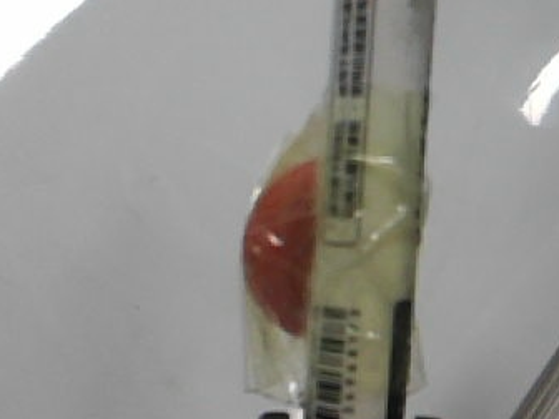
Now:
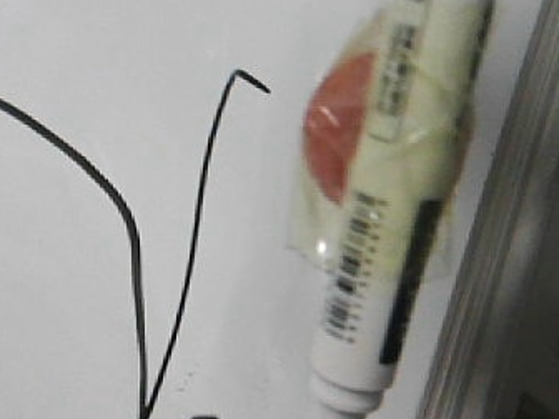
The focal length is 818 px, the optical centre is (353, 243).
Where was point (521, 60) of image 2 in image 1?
out of view
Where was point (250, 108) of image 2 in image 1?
hidden
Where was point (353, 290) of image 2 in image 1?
moved
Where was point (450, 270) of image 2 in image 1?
[528, 374]
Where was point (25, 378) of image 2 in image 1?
[167, 333]
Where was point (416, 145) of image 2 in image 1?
moved
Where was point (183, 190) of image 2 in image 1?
hidden
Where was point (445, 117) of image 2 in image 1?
moved
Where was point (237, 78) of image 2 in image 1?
hidden
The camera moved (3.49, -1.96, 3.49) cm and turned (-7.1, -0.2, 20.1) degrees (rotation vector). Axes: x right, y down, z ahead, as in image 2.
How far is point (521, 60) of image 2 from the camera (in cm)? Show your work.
In image 1: out of view, so can't triangulate
Depth ≈ 24.9 cm
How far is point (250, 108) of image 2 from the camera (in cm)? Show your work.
In image 1: hidden, so can't triangulate
Depth ≈ 23.1 cm
